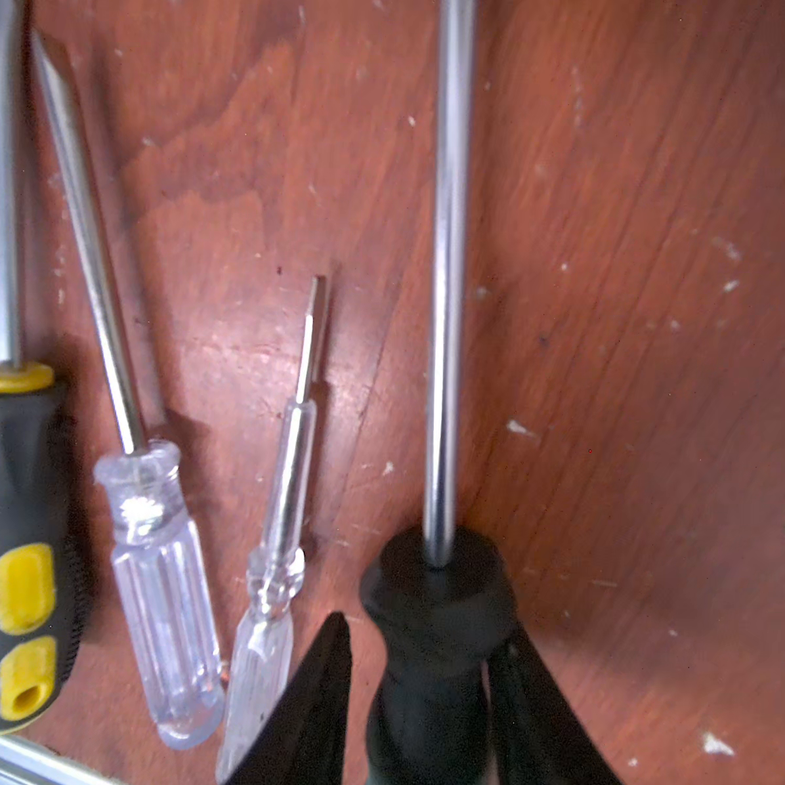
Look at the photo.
the yellow-black screwdriver near (9, 546) alignment move from the gripper axis: 90 mm to the left and 17 mm up.
fingers to the yellow-black screwdriver near (9, 546) forward along the gripper's axis: 7 mm.
